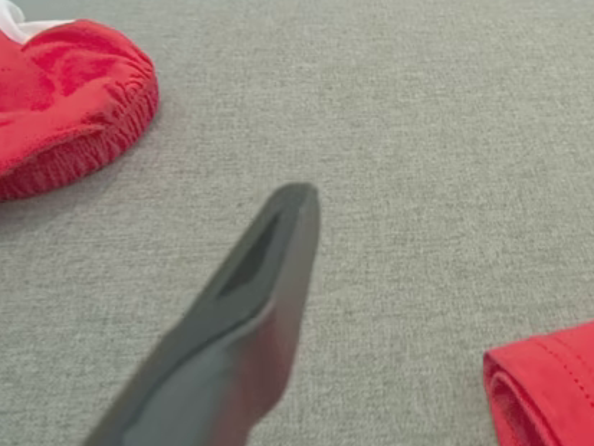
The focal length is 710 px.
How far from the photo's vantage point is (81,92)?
268 millimetres

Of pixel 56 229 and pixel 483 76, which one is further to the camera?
pixel 483 76

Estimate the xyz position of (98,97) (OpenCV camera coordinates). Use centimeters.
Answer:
(-6.9, -4.6, 26.4)

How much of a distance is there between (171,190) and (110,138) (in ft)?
0.102

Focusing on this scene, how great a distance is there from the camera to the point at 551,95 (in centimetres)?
29.3

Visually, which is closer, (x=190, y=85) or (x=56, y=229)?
(x=56, y=229)

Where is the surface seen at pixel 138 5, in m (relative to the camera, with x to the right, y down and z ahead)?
(-0.089, -0.126, 0.417)

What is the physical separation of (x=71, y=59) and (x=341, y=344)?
0.566ft

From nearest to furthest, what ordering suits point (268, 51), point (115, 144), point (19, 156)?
point (19, 156), point (115, 144), point (268, 51)

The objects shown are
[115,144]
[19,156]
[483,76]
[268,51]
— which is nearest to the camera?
[19,156]

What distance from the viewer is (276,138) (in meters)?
0.287

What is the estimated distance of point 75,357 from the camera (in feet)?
0.726

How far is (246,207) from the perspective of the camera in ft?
0.850

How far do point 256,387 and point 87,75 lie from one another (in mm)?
236

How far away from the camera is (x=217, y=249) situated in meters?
0.245

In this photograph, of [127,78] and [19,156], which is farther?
[127,78]

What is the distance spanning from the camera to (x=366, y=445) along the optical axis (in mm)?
189

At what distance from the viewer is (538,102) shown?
0.947 ft

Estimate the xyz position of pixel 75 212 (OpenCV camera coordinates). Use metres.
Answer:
(-0.077, -0.005, 0.267)

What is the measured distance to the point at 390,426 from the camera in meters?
0.192

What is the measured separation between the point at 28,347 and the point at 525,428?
14.5 cm

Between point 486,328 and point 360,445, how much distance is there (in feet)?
0.168
